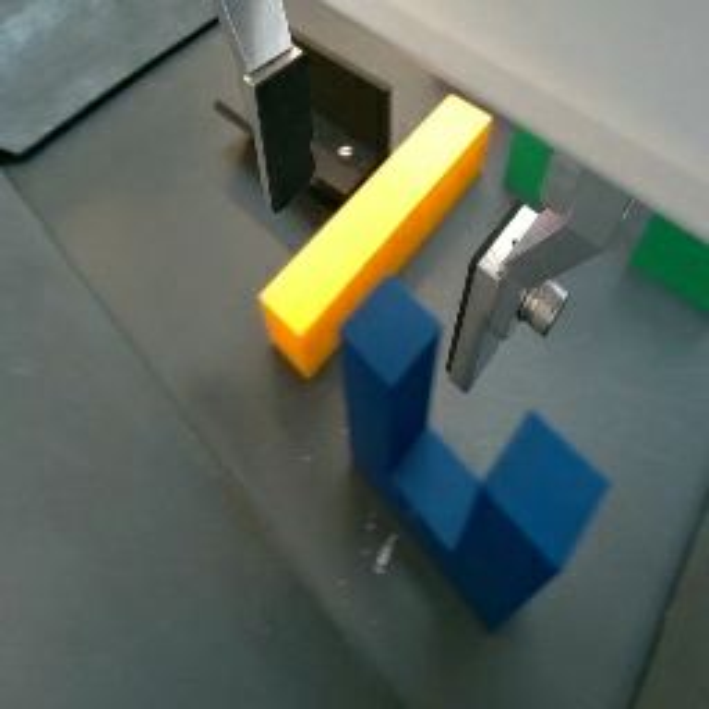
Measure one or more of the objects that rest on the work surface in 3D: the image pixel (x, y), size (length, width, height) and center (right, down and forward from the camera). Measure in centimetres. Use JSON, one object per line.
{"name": "blue U-shaped block", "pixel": [499, 538], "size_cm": [9.6, 3.3, 10.1], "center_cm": [4.1, 4.1, 19.8]}

